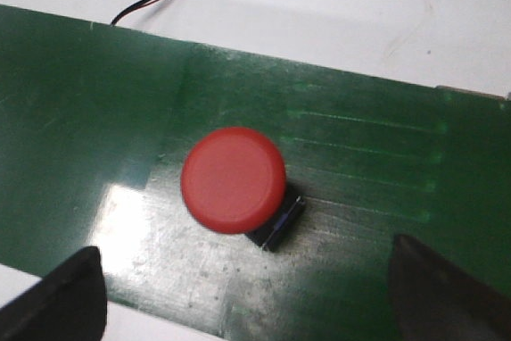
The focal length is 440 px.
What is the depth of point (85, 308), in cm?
9.9
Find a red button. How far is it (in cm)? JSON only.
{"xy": [234, 178], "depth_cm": 14.7}
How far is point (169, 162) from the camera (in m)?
0.235
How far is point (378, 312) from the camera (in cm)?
20.1
